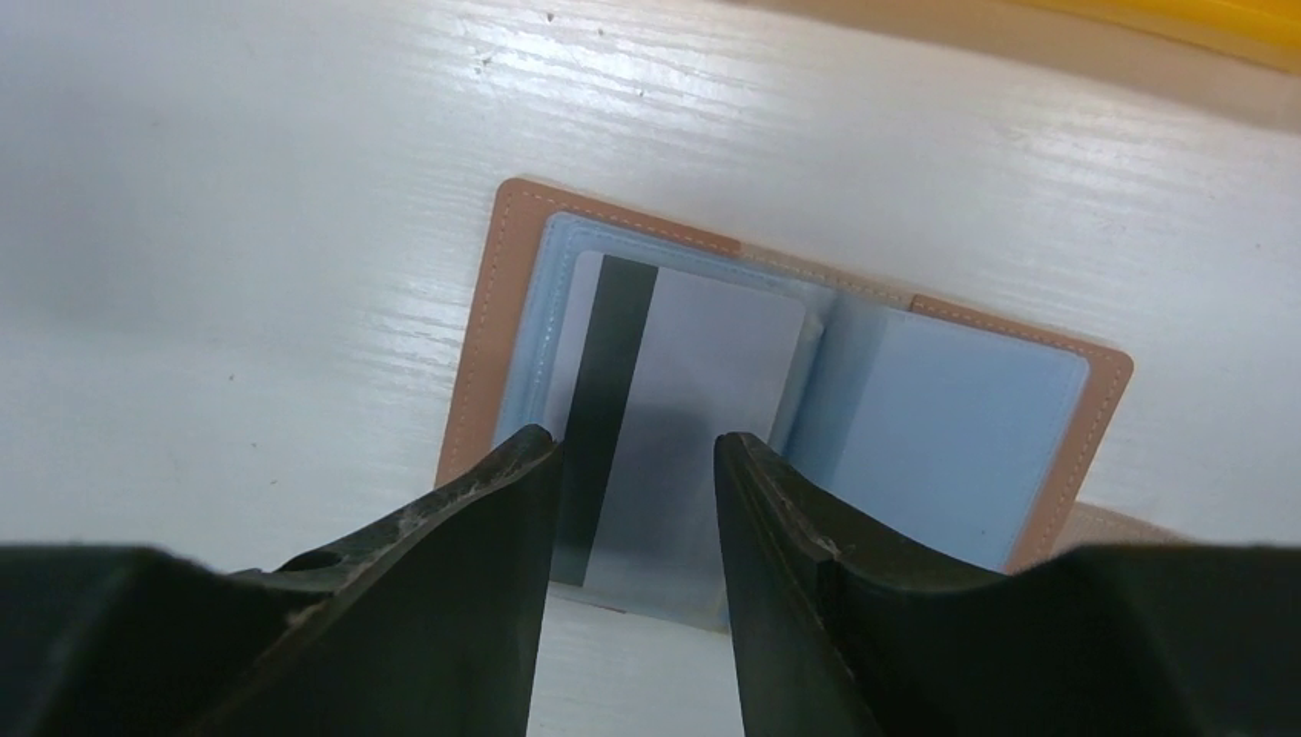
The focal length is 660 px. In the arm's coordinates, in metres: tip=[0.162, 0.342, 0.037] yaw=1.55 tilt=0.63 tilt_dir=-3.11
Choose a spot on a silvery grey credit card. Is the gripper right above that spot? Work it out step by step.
Silvery grey credit card: at (720, 384)
Going straight down, the gripper lands at: (637, 425)
Error right in the picture ≈ 0.020 m
Error up in the picture ≈ 0.010 m
Picture right, in the arm's axes = (cos(yaw), sin(yaw)) = (cos(1.55), sin(1.55)) = (0.021, 1.000)
Picture up, in the arm's axes = (-sin(yaw), cos(yaw)) = (-1.000, 0.021)
Move = error right × picture right + error up × picture up = 0.020 × (0.021, 1.000) + 0.010 × (-1.000, 0.021) = (-0.010, 0.020) m
New position = tip + move = (0.162, 0.342) + (-0.010, 0.020) = (0.152, 0.362) m
Distance to move = √((-0.010)² + 0.020²) = 0.022 m
Lined up (within 0.02 m)? 0.022 ≥ 0.02, so no
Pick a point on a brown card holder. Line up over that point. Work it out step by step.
Brown card holder: at (479, 346)
Going straight down, the gripper lands at: (637, 425)
Error right in the picture ≈ -0.040 m
Error up in the picture ≈ 0.018 m
Picture right, in the arm's axes = (cos(yaw), sin(yaw)) = (cos(1.55), sin(1.55)) = (0.021, 1.000)
Picture up, in the arm's axes = (-sin(yaw), cos(yaw)) = (-1.000, 0.021)
Move = error right × picture right + error up × picture up = -0.040 × (0.021, 1.000) + 0.018 × (-1.000, 0.021) = (-0.019, -0.040) m
New position = tip + move = (0.162, 0.342) + (-0.019, -0.040) = (0.143, 0.302) m
Distance to move = √((-0.019)² + (-0.040)²) = 0.044 m
Lined up to begin with (within 0.02 m)? 0.044 ≥ 0.02, so no
